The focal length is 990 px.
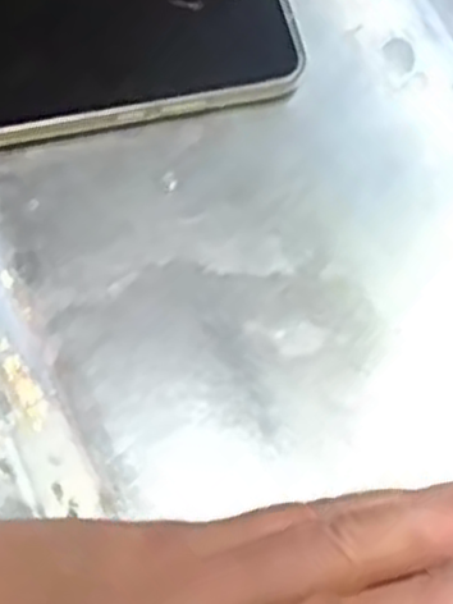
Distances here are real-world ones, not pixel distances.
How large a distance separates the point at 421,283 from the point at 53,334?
0.446 feet

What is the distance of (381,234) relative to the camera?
14.62 inches

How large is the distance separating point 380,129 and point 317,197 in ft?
0.129

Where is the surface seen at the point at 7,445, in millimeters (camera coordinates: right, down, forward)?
(-73, 48, 334)

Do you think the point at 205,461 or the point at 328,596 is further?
the point at 205,461

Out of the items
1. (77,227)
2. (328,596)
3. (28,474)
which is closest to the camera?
(328,596)

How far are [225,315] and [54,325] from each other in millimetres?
61

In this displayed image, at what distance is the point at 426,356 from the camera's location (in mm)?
359

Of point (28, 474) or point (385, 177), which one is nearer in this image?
point (28, 474)

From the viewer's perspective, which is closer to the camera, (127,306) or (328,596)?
(328,596)

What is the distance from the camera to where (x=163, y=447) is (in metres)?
0.343

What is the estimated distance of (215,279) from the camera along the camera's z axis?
36.0 centimetres

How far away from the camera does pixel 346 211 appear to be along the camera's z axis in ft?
1.224

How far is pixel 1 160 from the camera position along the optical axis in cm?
37.0

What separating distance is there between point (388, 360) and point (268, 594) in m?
0.140

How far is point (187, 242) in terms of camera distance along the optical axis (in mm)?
363

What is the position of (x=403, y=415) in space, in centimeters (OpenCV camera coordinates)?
(6.3, 4.0, 35.2)

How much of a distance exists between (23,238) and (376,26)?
16.7cm

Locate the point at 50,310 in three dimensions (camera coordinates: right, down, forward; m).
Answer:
(-0.063, 0.003, 0.354)

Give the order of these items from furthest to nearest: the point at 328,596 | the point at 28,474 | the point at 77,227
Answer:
the point at 77,227, the point at 28,474, the point at 328,596

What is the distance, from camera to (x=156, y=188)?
14.48 inches

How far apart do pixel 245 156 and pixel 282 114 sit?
2.4 centimetres

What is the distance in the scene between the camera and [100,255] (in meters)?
0.361
